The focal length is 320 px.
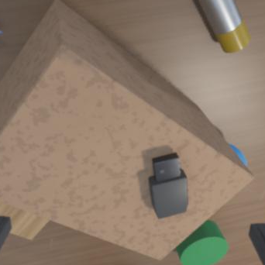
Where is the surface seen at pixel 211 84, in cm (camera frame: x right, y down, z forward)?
(5.7, -3.5, 23.4)

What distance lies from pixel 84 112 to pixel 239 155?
152 mm

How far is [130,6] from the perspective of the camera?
0.629ft

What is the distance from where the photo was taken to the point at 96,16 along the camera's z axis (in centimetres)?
19.1

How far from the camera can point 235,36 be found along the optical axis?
197 millimetres

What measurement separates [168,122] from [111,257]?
224 millimetres

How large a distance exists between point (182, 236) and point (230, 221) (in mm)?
160

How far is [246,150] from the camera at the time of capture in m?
0.279

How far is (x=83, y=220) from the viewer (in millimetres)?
164

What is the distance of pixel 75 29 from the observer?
5.90 inches

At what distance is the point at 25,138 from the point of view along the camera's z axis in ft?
0.428

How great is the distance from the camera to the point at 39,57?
137 mm

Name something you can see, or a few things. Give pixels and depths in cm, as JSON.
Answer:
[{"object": "battery", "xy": [225, 21], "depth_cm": 19.1}, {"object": "box", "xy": [97, 140], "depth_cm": 13.9}, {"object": "USB stick", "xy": [168, 186], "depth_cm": 15.3}, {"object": "cylinder", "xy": [202, 246], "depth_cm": 30.7}]

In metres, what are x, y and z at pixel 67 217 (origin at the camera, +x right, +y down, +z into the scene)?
(-0.032, 0.042, 0.160)
